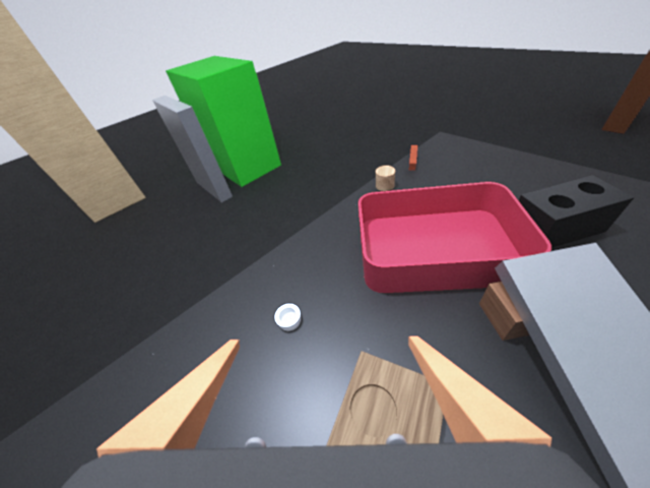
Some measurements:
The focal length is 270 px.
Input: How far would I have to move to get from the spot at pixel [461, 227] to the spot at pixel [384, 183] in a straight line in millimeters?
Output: 168 millimetres
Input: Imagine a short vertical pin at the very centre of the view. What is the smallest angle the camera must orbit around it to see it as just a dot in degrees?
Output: 45°
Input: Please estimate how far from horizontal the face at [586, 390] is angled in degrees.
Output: 15°
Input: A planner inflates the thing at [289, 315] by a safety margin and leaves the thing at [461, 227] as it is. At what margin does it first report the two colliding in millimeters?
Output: 105 millimetres
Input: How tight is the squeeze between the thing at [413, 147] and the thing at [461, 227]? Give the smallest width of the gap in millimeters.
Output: 149 millimetres
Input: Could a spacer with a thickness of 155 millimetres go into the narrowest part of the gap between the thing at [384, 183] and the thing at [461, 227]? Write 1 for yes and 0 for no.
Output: 0
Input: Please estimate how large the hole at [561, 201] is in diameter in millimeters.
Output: 31 millimetres
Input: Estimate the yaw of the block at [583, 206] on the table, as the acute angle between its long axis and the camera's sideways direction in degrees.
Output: 14°
